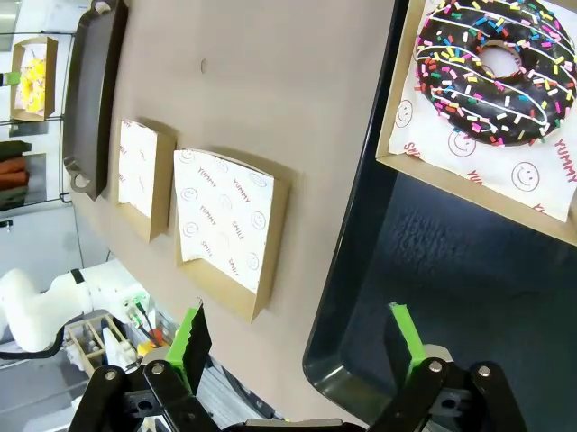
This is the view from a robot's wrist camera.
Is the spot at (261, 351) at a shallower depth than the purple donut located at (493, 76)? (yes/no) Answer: no
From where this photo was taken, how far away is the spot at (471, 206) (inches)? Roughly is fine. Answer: 7 inches
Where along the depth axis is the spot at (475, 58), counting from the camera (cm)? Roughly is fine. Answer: 13 centimetres
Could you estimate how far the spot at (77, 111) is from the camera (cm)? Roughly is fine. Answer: 62 centimetres
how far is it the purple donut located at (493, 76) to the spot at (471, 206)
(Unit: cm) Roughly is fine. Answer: 9 centimetres
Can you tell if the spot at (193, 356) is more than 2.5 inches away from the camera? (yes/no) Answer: yes
